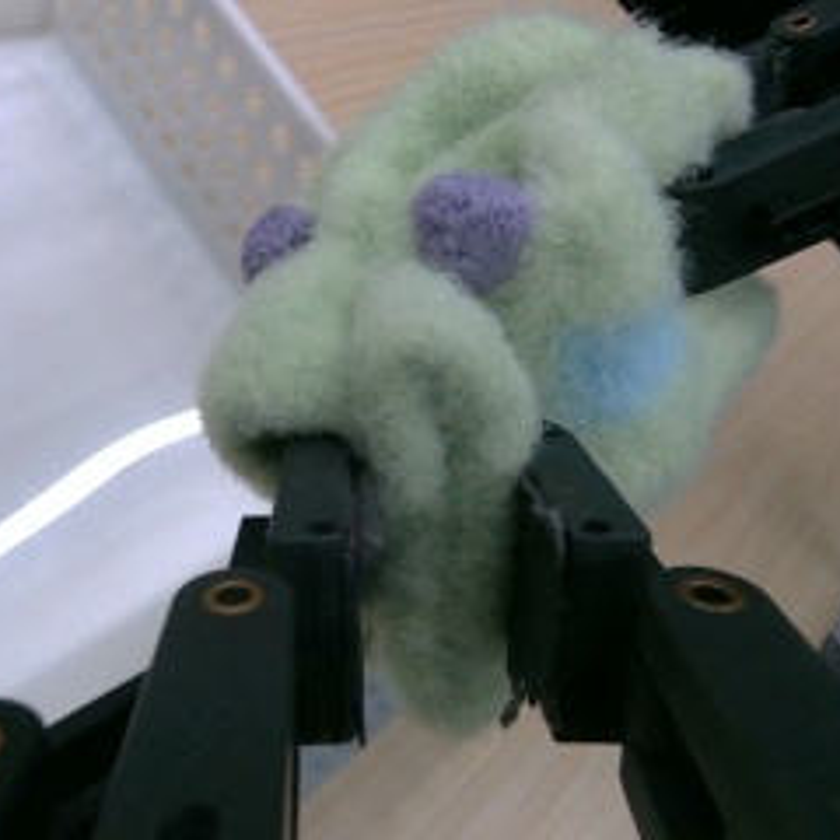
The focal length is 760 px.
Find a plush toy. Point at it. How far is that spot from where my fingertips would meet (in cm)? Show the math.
Where the fingertips would meet: pixel (428, 470), depth ≈ 11.4 cm
Plush toy: pixel (470, 306), depth ≈ 8.8 cm
Forward = object depth − fingertip depth = 8.8 − 11.4 = -2.6 cm
Right of the fingertips ≈ 0.3 cm
Down from the fingertips ≈ -2.1 cm
Distance = √(forward² + right² + down²) = √((-2.6)² + 0.3² + (-2.1)²) = 3.4 cm
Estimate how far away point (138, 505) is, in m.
0.237
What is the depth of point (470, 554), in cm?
9.1
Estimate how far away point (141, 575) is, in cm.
22.7
